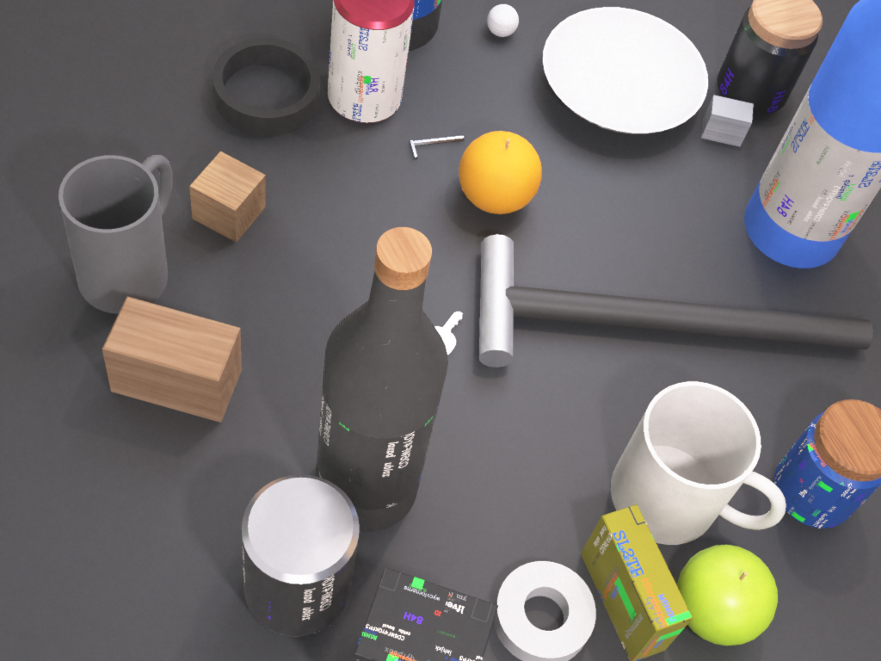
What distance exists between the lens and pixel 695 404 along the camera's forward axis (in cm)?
92.5

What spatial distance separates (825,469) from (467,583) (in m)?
0.266

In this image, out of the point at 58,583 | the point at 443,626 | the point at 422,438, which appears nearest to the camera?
the point at 443,626

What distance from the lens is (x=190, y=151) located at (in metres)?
1.083

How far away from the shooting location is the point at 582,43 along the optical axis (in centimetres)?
118.8

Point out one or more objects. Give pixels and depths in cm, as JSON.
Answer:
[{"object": "jar", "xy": [833, 465], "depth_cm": 89.3}, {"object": "ball", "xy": [502, 20], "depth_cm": 117.2}]

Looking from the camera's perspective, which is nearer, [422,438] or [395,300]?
[395,300]

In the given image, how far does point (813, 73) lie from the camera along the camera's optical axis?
1219 millimetres

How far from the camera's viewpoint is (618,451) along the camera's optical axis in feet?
3.214

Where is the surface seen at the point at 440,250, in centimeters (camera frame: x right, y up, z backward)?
(0.0, 6.6, -105.9)

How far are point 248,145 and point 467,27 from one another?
0.251m

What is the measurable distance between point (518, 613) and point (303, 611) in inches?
6.05

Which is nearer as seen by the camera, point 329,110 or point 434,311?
point 434,311

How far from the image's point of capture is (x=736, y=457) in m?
0.921

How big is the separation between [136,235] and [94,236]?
30mm

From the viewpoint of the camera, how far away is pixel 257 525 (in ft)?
2.614

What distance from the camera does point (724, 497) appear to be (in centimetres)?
88.1

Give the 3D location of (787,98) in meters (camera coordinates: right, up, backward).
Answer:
(0.321, 0.214, -1.176)
